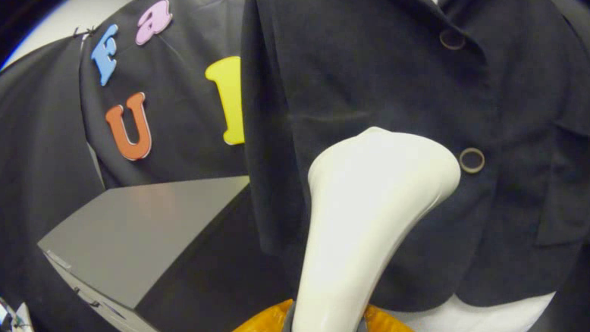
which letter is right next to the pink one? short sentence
The blue F is next to the pink letter.
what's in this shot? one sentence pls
A dark jacket with buttons hangs behind a smooth white object, with a grey box and colourful letters on dark fabric to the left.
nearer the camera? the point at (296, 318) or the grey box seen at (139, 239)
point at (296, 318)
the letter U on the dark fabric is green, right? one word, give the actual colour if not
Orange
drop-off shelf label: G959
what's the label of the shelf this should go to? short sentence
The drop-off shelf label is G959.
Depth to the point at (224, 36), please. Use centimeters. Round it.
61
In this picture, how far from the camera is the point at (159, 174)? Use centimeters. Round it.
88
